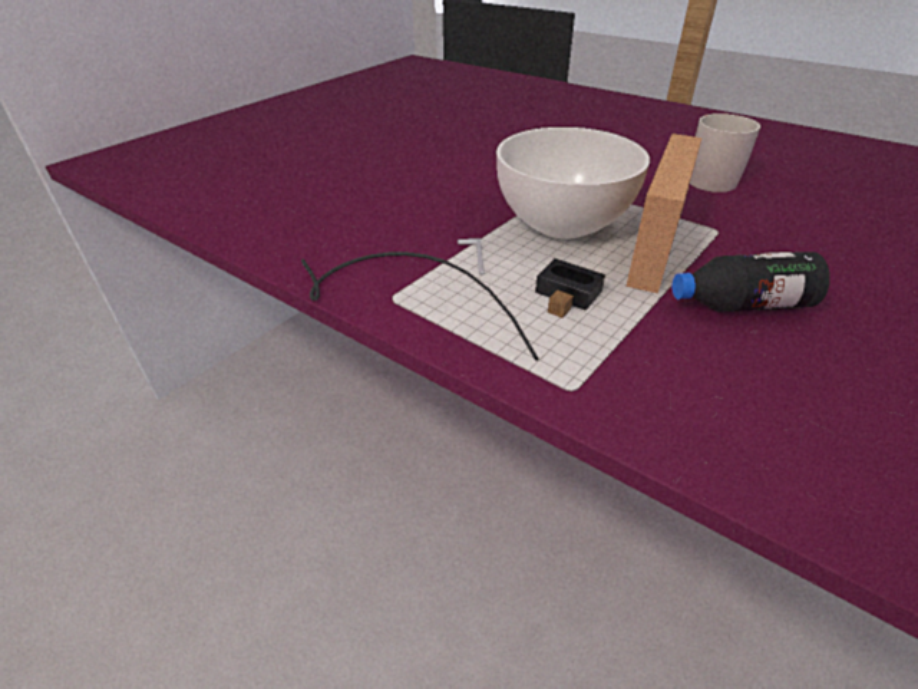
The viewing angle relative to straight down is 50 degrees.
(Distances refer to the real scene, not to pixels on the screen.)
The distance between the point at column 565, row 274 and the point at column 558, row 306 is 71 mm.
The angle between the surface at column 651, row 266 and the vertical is 0 degrees.
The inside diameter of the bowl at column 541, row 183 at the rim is 198 mm.
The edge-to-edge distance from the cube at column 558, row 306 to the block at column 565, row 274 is 8 mm.
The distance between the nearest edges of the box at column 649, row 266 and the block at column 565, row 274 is 34 mm.
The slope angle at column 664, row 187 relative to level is 0 degrees.
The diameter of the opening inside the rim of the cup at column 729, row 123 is 86 mm.
